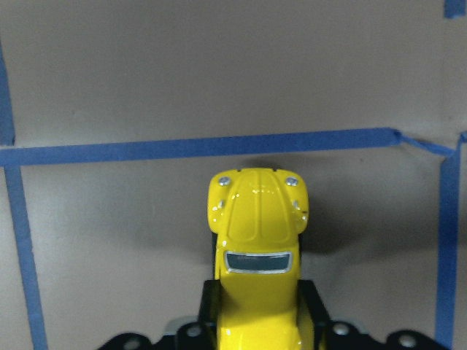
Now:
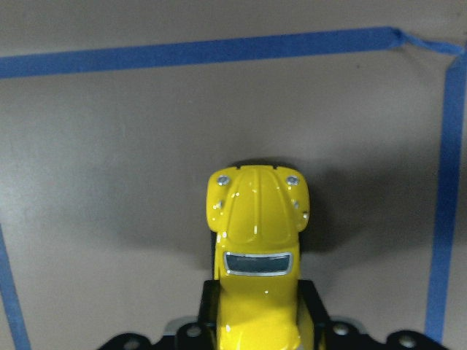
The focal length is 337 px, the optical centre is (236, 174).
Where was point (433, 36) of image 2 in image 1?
[428, 136]
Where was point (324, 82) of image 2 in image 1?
[331, 173]
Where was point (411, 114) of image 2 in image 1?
[411, 202]
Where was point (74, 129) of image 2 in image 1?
[111, 208]
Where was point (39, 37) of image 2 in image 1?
[85, 131]
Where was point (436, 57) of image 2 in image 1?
[432, 154]
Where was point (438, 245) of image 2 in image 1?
[440, 321]
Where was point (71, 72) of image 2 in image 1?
[111, 160]
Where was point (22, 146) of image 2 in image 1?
[64, 222]
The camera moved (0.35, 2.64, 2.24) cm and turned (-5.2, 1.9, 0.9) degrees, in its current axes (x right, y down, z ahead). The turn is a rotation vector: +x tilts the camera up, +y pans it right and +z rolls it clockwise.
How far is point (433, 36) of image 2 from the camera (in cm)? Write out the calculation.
Match in image 1: (428, 136)
Lens distortion: small
With the camera's turn undone = (428, 136) rotated by (5.2, -1.9, -0.9) degrees = (415, 103)
Disparity in y = 103 - 36 = 67 px
Pixels from centre = 103 - 174 = -71 px
Depth = (focal length * move down - pixels from centre * move ahead) / disparity = (337 * 2.64 - (-71) * 2.24) / 67 = (889.68 - (-159.04)) / 67 = 1048.72 / 67 = 15.7 cm
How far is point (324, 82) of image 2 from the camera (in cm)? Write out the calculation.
Match in image 1: (331, 173)
Lens distortion: small
With the camera's turn undone = (331, 173) rotated by (5.2, -1.9, -0.9) degrees = (319, 141)
Disparity in y = 141 - 82 = 59 px
Pixels from centre = 141 - 174 = -33 px
Depth = (focal length * move down - pixels from centre * move ahead) / disparity = (337 * 2.64 - (-33) * 2.24) / 59 = (889.68 - (-73.92)) / 59 = 963.6 / 59 = 16.3 cm
